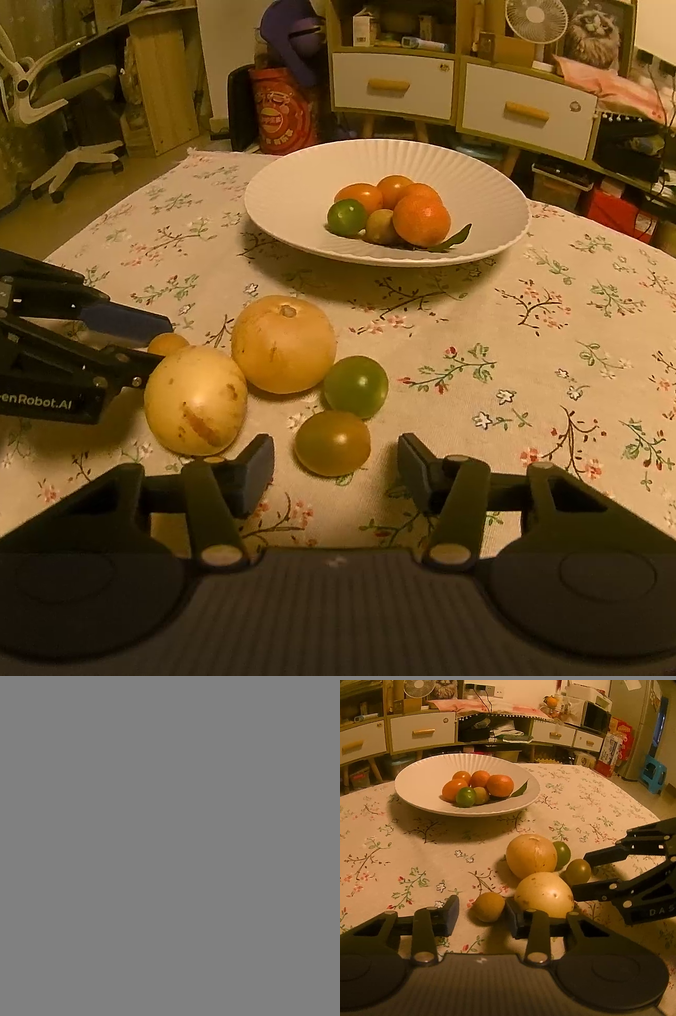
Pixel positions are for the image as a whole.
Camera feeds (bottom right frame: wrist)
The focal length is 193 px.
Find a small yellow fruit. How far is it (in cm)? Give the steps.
Position in the image: (489, 906)
Edge pixels: (479, 920), (497, 893)
Size in the image = √((497 − 479)² + (920 − 893)²) = 32 px
True size ≈ 2.6 cm
Distance from the camera = focal length × true size ÷ size in the image = 193 × 2.6 ÷ 32 = 15.7 cm
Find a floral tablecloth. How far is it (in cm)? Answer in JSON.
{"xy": [358, 861], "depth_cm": 18.4}
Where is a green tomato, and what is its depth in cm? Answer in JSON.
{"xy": [563, 853], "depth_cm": 19.9}
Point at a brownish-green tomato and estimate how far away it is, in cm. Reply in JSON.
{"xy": [578, 871], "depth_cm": 18.1}
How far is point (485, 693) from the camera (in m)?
0.985
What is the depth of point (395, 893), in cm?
16.5
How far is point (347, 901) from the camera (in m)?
0.149
